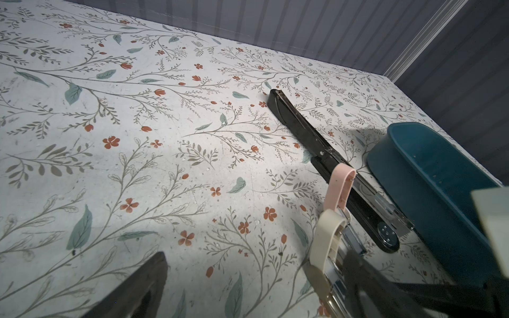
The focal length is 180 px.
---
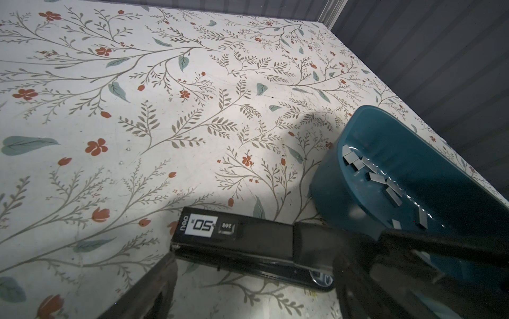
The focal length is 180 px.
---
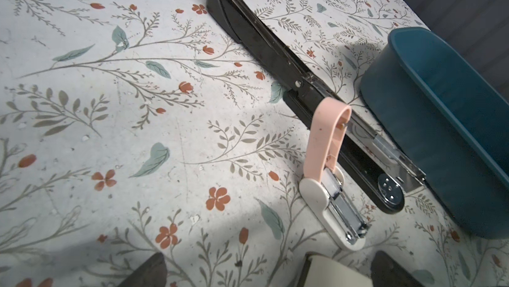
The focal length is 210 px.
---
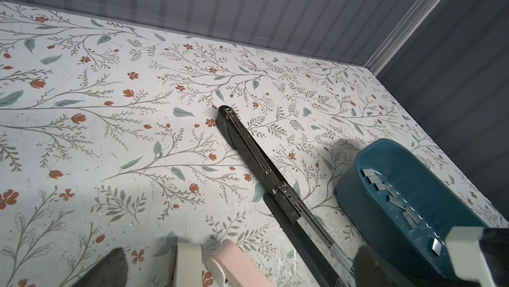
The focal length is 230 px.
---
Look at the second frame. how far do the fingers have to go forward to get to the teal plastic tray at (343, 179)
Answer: 65 mm.
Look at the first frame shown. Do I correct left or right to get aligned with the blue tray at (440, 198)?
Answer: For the blue tray at (440, 198), it's right.
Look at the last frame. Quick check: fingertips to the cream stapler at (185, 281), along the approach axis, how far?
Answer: The cream stapler at (185, 281) is 57 mm ahead.
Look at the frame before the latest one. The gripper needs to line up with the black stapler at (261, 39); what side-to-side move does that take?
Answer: 4 mm to the left to line up with the black stapler at (261, 39).
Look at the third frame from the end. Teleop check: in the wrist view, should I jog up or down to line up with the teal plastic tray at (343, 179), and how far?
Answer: A correction of 6 mm up.
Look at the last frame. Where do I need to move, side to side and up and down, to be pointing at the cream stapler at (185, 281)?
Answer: Slide 44 mm to the left and 105 mm down.
